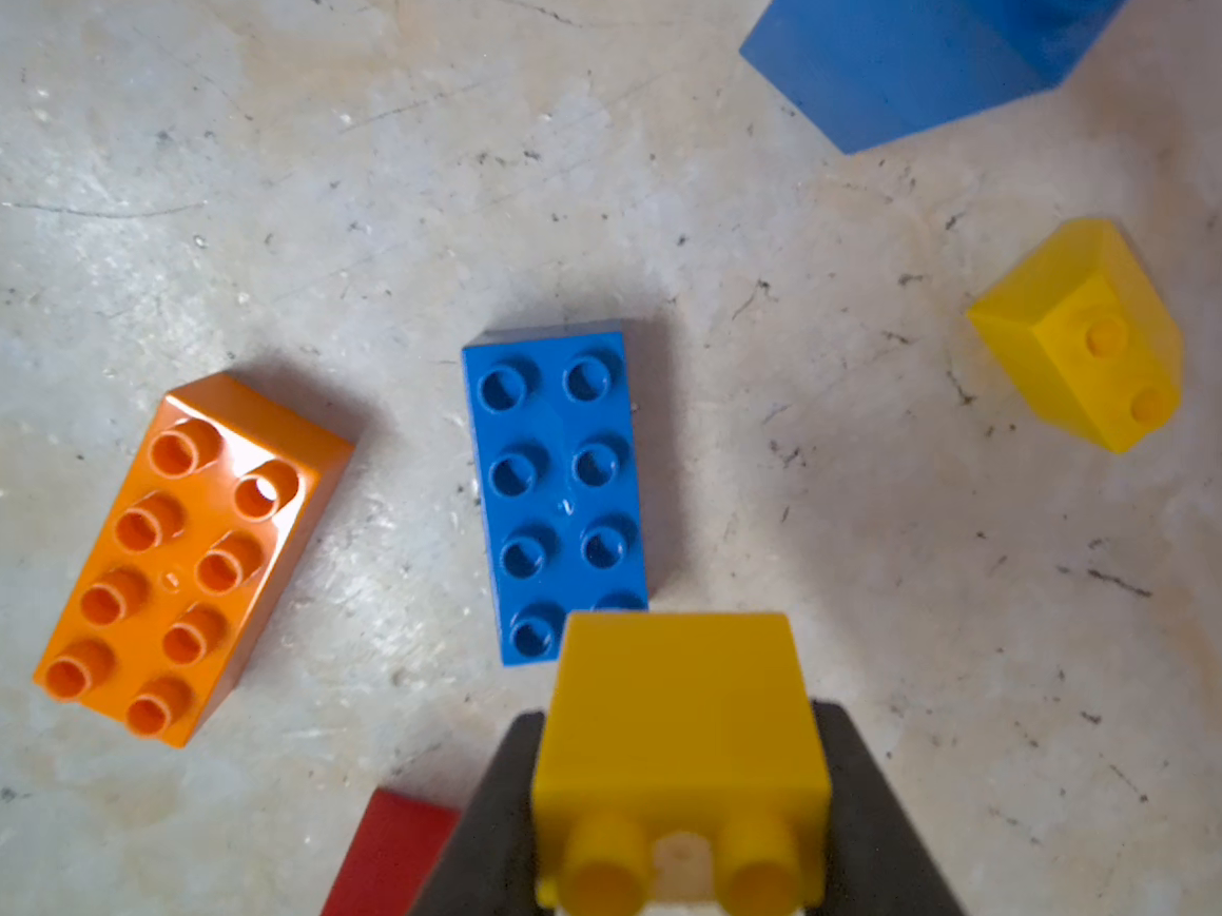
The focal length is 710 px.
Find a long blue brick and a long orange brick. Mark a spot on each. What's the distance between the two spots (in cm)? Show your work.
Long blue brick: at (557, 488), depth ≈ 14.4 cm
Long orange brick: at (188, 553), depth ≈ 14.1 cm
Difference in the image plane ≈ 7.4 cm
Depth difference = 14.4 - 14.1 = 0.3 cm
Straight-line distance = sqrt(difference in the image plane^2 + depth difference^2) = sqrt(7.4^2 + 0.3^2) = 7.4 cm
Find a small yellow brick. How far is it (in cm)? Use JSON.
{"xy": [671, 685], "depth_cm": 9.0}
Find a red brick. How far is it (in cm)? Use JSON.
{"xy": [375, 883], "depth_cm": 14.9}
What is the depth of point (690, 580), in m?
0.170
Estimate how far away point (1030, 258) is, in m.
0.162
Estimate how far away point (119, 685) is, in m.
0.144
